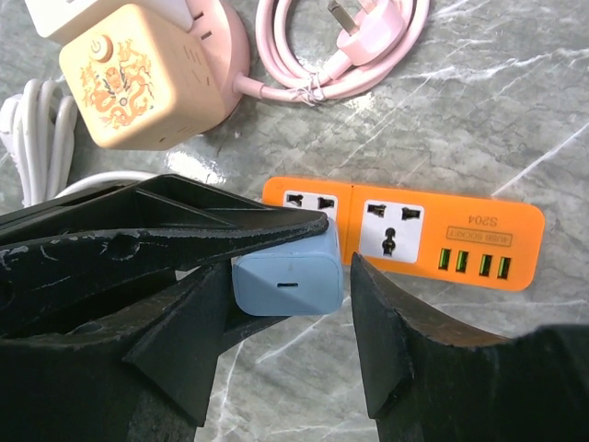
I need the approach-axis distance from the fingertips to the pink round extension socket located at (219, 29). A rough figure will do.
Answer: 147 millimeters
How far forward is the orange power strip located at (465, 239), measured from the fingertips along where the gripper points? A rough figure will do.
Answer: 39 millimeters
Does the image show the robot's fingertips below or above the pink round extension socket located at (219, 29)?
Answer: below
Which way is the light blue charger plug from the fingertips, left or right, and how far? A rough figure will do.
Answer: 2 millimeters right
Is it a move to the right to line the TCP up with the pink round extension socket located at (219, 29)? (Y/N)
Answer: N
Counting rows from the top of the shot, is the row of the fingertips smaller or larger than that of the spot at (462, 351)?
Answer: smaller
